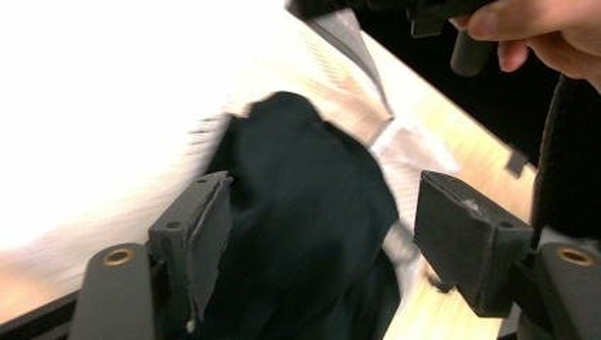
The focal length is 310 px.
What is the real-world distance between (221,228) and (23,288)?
18.8 centimetres

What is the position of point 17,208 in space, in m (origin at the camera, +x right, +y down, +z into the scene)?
(-0.194, 0.026, 0.209)

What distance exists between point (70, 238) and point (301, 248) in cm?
16.8

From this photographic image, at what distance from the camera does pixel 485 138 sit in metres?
0.417

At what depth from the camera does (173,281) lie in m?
0.067

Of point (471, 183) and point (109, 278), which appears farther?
point (471, 183)

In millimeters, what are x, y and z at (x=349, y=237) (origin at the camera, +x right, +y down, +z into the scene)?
(25, 34, 156)

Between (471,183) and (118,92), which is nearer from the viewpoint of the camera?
(118,92)

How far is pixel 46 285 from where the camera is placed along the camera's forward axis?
0.634 ft

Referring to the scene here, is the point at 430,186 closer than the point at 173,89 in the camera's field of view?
Yes

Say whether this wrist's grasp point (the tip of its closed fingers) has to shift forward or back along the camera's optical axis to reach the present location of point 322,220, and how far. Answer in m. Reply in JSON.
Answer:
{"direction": "forward", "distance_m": 0.043}

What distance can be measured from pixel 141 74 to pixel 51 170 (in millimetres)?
120

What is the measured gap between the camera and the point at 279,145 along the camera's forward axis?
0.177 m

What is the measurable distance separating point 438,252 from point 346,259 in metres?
0.070

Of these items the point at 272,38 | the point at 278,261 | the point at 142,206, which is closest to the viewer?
the point at 278,261

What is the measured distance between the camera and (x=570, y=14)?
140 mm

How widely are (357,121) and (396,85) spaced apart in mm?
103

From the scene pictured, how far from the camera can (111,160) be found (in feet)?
0.804

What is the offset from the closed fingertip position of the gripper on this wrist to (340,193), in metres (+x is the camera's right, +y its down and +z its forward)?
(0.012, 0.005, 0.052)

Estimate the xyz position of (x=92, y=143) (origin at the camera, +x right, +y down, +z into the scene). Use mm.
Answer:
(-169, -22, 248)

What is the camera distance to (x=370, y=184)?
173 millimetres

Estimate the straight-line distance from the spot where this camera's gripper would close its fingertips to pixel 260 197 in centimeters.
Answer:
5.0

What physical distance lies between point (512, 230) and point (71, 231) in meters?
0.252

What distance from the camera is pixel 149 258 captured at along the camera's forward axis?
66 millimetres

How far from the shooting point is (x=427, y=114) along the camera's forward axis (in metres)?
0.403

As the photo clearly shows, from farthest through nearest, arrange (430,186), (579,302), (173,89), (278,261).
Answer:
(173,89), (278,261), (430,186), (579,302)

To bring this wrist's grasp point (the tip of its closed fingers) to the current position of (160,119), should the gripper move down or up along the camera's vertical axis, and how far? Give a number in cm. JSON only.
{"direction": "up", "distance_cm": 5.3}
